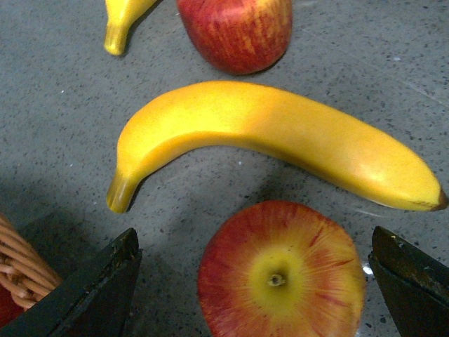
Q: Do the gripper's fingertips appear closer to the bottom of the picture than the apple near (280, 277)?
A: No.
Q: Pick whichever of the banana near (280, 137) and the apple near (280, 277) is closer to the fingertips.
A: Out of the banana near (280, 137) and the apple near (280, 277), the TCP is closer to the apple.
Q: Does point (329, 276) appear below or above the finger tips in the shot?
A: Point (329, 276) appears below the finger tips in the shot.
